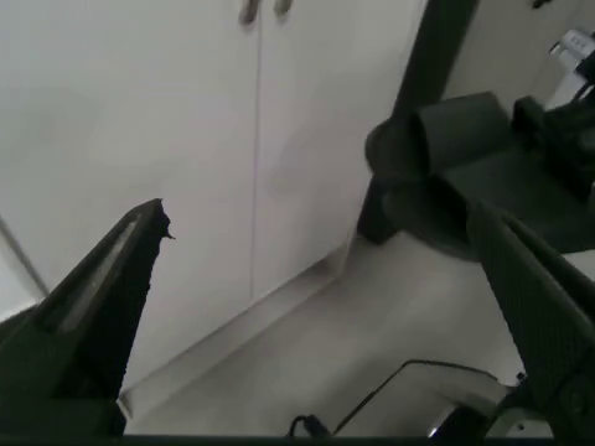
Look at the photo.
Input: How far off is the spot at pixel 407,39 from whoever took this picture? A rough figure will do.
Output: The camera is separated from the spot at pixel 407,39 by 57 cm.
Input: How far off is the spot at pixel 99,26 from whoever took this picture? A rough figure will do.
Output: The camera is separated from the spot at pixel 99,26 by 27 cm.
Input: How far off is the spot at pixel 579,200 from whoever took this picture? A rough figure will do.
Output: The camera is separated from the spot at pixel 579,200 by 30 cm.
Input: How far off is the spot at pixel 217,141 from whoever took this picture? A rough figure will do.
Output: The camera is separated from the spot at pixel 217,141 by 42 cm.
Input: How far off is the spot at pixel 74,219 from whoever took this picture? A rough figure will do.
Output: The camera is separated from the spot at pixel 74,219 by 35 cm.
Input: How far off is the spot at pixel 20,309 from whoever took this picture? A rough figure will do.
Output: The camera is separated from the spot at pixel 20,309 by 70 cm.
